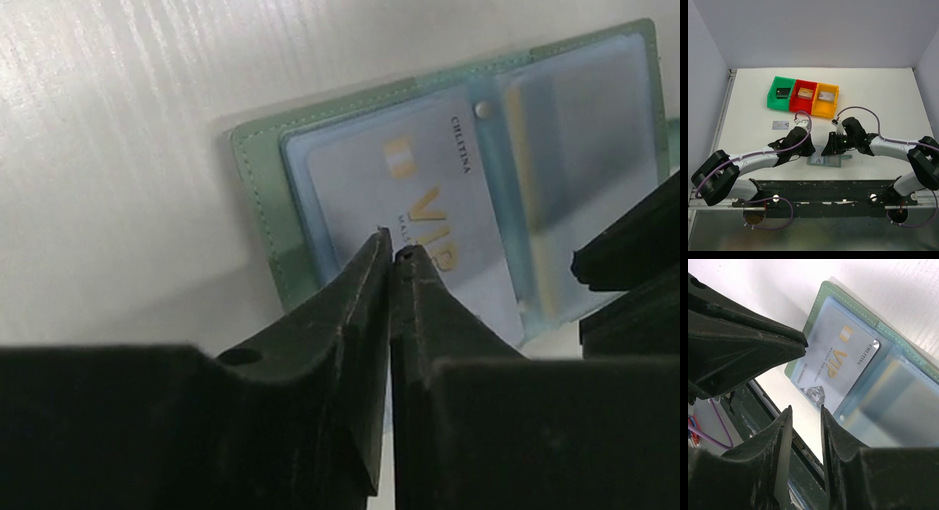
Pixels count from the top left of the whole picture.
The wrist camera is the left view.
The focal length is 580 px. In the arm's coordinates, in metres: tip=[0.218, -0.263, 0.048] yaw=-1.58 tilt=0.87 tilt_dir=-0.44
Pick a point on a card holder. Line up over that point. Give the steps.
Card holder: pixel (578, 142)
Where the gripper would land: (356, 240)
Offset right in the picture ≈ 0.084 m
Offset up in the picture ≈ 0.028 m
Picture right, in the arm's axes = (cos(yaw), sin(yaw)) = (cos(-1.58), sin(-1.58)) = (-0.009, -1.000)
Picture up, in the arm's axes = (-sin(yaw), cos(yaw)) = (1.000, -0.009)
Move = offset right * picture right + offset up * picture up = 0.084 * (-0.009, -1.000) + 0.028 * (1.000, -0.009) = (0.027, -0.084) m
Target = tip + move = (0.218, -0.263) + (0.027, -0.084) = (0.245, -0.347) m
Length of the move = sqrt(0.027^2 + (-0.084)^2) = 0.088 m
Lined up before the move (within 0.02 m)? 0.088 >= 0.02, so no
